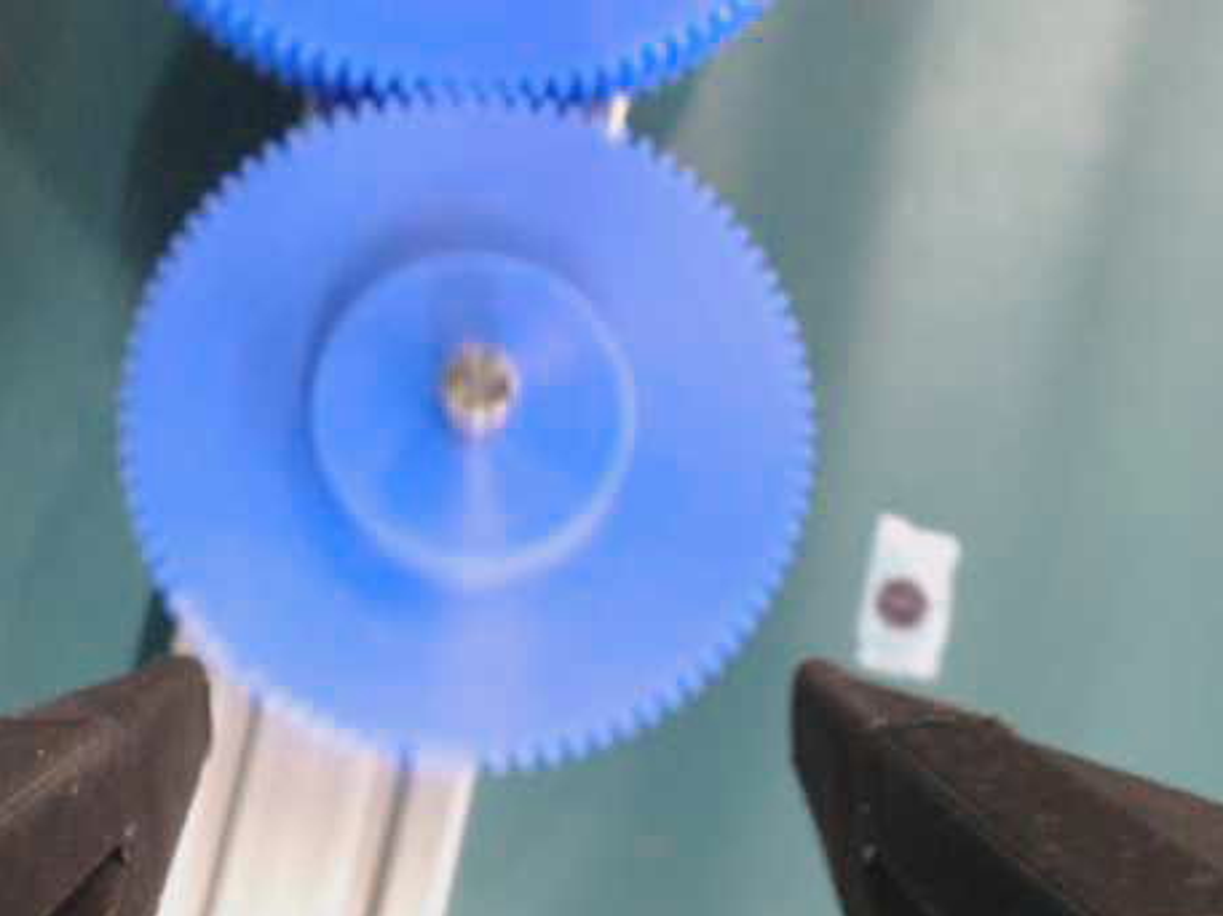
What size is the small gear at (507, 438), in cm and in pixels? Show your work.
Physical span ≈ 12.0 cm
Edges: (128, 384), (809, 482)
Apparent span = √((809 − 128)² + (482 − 384)²) = 688 px
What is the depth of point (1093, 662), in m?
0.363
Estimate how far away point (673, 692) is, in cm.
29.5
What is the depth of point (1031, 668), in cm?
36.1
